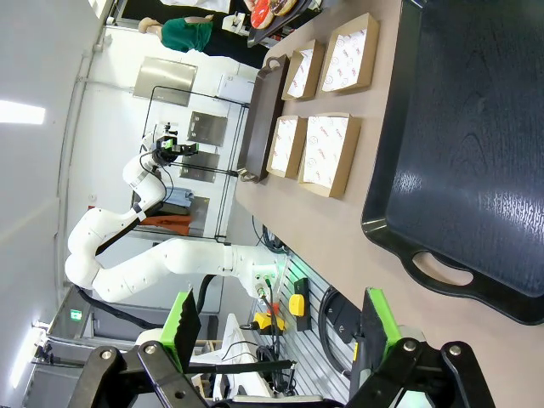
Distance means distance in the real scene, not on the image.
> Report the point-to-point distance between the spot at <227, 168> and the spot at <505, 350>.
4.206 m
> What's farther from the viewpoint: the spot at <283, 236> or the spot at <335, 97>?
The spot at <283, 236>
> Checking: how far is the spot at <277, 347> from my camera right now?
0.932 m
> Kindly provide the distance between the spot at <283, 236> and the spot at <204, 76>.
3.838 m
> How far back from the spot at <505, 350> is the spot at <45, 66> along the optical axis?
1.995 m
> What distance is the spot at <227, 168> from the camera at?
4.256 m
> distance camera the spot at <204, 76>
3.889 m
